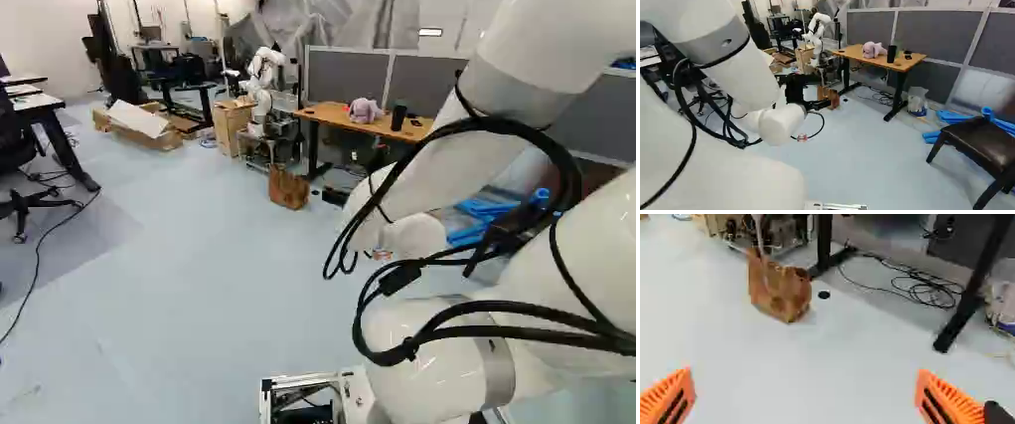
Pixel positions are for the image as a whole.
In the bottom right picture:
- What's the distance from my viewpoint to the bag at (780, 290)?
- 55.2 in
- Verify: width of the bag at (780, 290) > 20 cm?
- Yes
